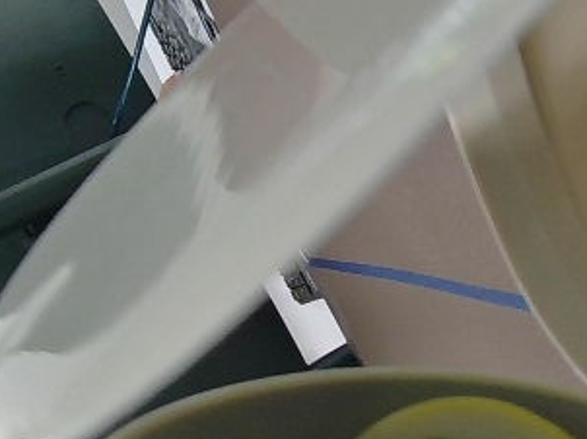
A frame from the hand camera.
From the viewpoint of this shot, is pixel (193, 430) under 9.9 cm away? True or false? false
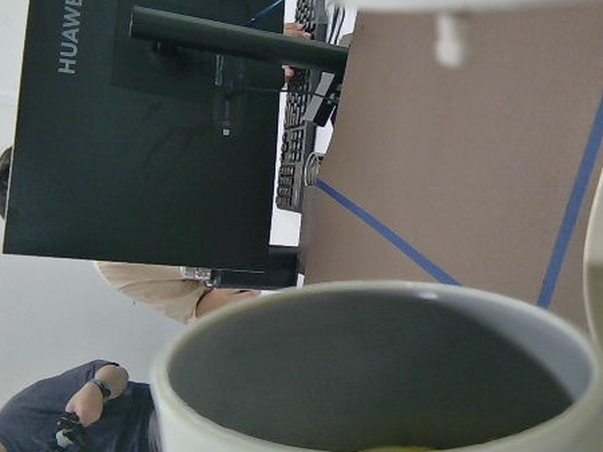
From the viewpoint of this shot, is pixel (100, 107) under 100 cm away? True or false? true
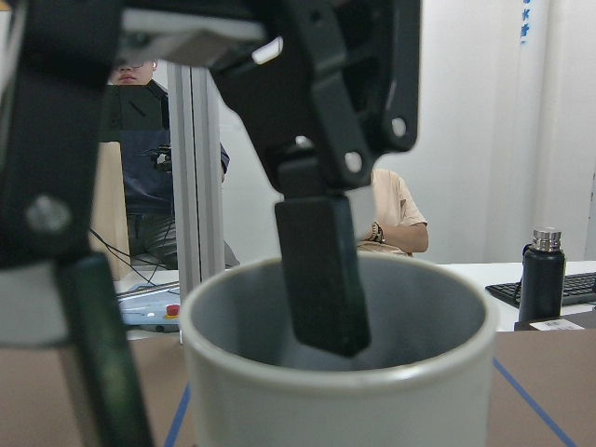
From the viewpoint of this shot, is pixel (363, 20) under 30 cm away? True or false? true
